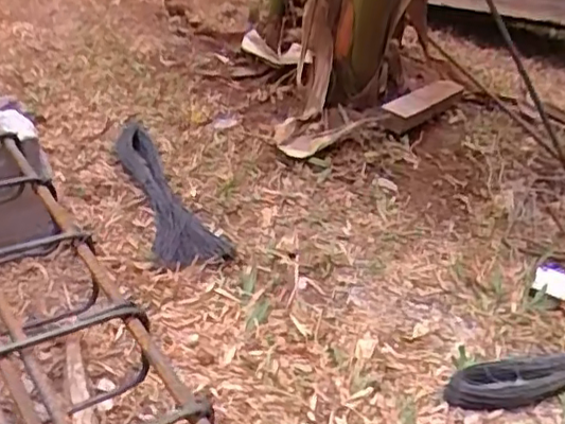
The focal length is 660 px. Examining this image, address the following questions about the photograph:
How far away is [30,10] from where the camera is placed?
1577mm

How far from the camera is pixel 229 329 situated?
0.899 metres

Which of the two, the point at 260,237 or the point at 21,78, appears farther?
the point at 21,78

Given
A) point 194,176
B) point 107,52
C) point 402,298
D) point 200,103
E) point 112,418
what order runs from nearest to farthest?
1. point 112,418
2. point 402,298
3. point 194,176
4. point 200,103
5. point 107,52

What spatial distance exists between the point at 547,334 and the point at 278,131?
521 mm

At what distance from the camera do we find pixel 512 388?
83.1 centimetres

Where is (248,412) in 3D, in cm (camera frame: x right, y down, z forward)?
(-4.0, 23.7, 78.2)

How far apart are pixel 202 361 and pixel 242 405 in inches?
3.33

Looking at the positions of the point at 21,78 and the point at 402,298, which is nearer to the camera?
the point at 402,298

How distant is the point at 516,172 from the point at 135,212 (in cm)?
66.2

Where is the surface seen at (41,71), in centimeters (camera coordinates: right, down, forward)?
(-50.7, -29.6, 137.7)

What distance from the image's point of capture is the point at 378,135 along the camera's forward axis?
1.148m

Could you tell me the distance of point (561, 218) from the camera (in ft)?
3.739

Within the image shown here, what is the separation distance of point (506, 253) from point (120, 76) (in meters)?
0.844

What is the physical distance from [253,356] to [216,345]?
0.178 feet

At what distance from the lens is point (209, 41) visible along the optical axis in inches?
56.51

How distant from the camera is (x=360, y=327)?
921 mm

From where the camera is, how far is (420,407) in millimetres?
817

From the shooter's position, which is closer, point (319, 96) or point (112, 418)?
point (112, 418)

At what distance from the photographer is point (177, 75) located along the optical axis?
1313 mm

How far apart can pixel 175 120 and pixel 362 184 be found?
0.376 m

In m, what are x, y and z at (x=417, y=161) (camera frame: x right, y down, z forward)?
(0.230, -0.086, 1.149)

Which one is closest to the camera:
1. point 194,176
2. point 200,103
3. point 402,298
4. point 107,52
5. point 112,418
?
point 112,418
